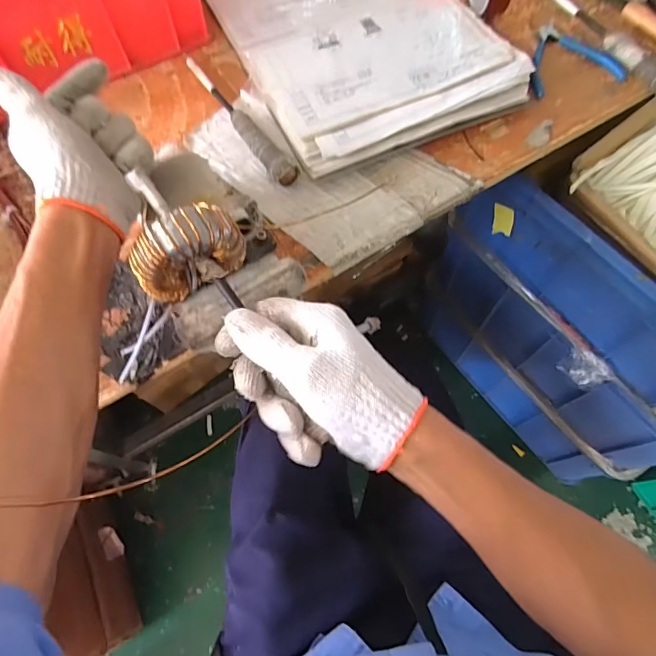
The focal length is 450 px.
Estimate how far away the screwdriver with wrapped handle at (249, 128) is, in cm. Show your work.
Edge pixels: (186, 60), (294, 182)
Actual span across the line of sight ≈ 20.5 cm
Apparent span = √((294 − 186)² + (182 − 60)²) = 163 px
Distance from the camera = focal length × actual span / apparent span = 450 × 20.5 / 163 = 56.6 cm
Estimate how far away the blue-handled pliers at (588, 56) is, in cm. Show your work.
Edge pixels: (531, 74), (628, 74)
Actual span across the line of sight ≈ 13.2 cm
Apparent span = 628 − 531 = 97 px
Distance from the camera = focal length × actual span / apparent span = 450 × 13.2 / 97 = 61.2 cm
